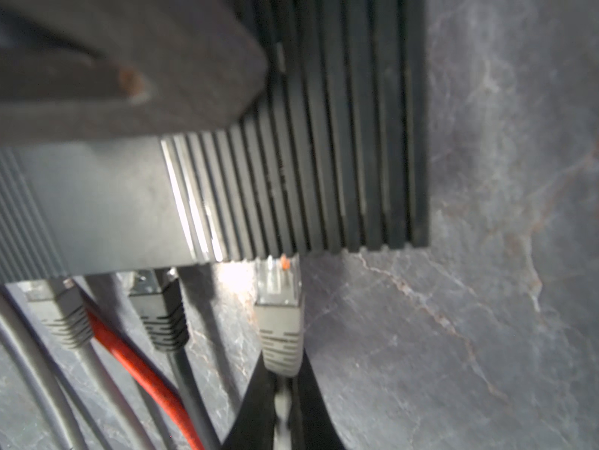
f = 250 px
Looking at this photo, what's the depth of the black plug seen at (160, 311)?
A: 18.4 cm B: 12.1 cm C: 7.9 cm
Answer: C: 7.9 cm
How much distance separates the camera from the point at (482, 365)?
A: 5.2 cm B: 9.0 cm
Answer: B: 9.0 cm
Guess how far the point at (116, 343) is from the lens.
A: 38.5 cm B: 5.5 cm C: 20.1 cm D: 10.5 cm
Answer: D: 10.5 cm
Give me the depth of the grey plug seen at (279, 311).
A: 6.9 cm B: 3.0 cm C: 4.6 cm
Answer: A: 6.9 cm
